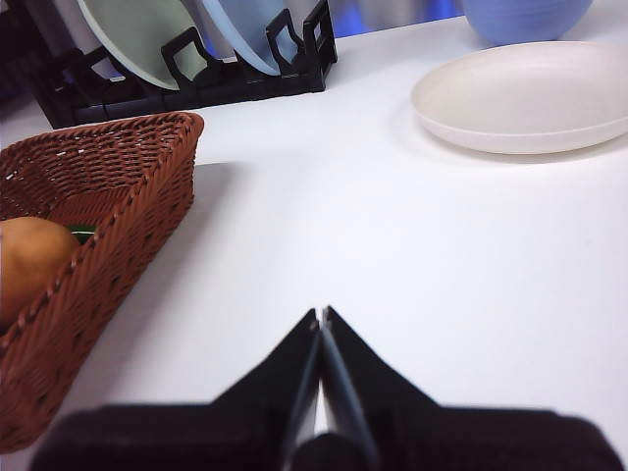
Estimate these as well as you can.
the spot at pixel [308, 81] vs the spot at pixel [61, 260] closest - the spot at pixel [61, 260]
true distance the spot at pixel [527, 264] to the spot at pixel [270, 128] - 0.30 meters
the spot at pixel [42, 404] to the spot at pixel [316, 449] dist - 0.20 meters
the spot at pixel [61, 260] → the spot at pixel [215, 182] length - 0.17 meters
